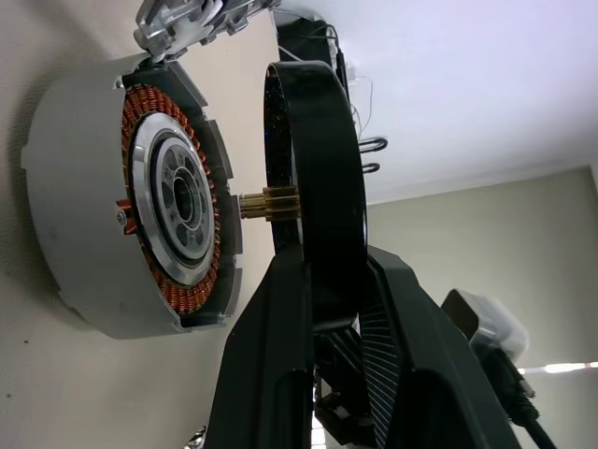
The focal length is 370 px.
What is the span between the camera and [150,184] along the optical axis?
0.112 meters

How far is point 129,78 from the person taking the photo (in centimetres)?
10.9

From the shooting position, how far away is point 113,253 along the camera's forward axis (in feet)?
0.295

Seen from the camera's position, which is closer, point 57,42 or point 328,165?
point 328,165

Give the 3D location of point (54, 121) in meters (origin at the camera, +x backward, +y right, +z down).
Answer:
(-0.091, -0.062, -0.027)

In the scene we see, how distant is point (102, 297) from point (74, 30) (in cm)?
9.5

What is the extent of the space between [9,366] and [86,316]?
0.070 feet

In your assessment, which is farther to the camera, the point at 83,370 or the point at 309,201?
the point at 83,370

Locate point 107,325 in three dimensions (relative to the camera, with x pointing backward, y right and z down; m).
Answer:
(-0.103, -0.054, 0.028)

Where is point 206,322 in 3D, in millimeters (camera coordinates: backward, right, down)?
(-123, -31, 32)

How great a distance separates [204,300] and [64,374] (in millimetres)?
53

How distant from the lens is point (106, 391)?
110 millimetres

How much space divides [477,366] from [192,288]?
99 millimetres

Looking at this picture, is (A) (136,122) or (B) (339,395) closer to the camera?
(A) (136,122)

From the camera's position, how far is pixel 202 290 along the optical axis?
139mm

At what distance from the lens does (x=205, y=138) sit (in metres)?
0.170

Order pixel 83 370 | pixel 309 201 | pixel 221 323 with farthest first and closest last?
pixel 221 323 → pixel 83 370 → pixel 309 201

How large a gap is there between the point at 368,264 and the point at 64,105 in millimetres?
86

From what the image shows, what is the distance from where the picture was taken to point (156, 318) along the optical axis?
0.334ft

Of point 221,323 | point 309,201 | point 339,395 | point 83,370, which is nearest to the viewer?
point 309,201

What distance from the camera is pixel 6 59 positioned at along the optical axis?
0.310ft

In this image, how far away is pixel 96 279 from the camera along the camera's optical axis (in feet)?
0.304

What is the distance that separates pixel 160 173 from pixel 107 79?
3.1 cm
